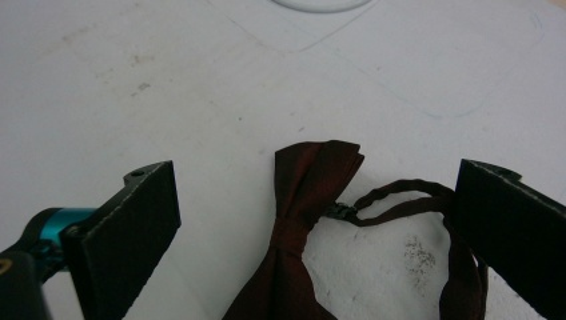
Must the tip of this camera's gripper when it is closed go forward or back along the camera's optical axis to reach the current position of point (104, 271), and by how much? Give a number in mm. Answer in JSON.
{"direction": "back", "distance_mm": 53}

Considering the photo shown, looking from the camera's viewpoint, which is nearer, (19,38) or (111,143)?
(111,143)

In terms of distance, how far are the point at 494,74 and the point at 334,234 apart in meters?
0.192

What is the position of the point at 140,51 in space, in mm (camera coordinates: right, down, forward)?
(-119, -91, 242)

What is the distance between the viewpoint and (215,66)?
0.769ft

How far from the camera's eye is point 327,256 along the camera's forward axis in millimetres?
164

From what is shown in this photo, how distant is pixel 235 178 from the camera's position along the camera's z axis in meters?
0.186

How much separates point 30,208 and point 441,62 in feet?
1.024

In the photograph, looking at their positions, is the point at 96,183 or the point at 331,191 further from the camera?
the point at 96,183

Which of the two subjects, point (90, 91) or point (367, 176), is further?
point (90, 91)

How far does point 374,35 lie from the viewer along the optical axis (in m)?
0.254

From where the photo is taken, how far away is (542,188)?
18.5cm

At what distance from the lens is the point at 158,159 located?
0.631 feet

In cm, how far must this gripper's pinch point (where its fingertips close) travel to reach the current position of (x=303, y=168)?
5.5

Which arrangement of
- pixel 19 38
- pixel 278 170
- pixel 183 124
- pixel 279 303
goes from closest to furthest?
1. pixel 279 303
2. pixel 278 170
3. pixel 183 124
4. pixel 19 38

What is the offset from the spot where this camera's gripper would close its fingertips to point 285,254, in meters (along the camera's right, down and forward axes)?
(-0.008, 0.039, 0.027)

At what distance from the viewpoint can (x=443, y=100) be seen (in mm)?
219

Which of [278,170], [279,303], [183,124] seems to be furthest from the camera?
[183,124]

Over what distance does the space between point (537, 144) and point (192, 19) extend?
291 millimetres

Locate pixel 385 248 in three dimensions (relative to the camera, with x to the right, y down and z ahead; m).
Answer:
(0.059, 0.051, 0.166)

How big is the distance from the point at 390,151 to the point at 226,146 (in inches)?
4.40

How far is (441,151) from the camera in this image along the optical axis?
7.77 inches

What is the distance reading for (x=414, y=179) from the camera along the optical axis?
0.171 metres

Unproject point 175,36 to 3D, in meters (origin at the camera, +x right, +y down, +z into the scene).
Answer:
(-0.093, -0.107, 0.251)

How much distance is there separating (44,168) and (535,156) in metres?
0.328

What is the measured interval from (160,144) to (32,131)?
9.4 cm

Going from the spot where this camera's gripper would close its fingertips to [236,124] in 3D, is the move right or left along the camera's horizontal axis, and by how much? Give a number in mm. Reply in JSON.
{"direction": "left", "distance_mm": 41}
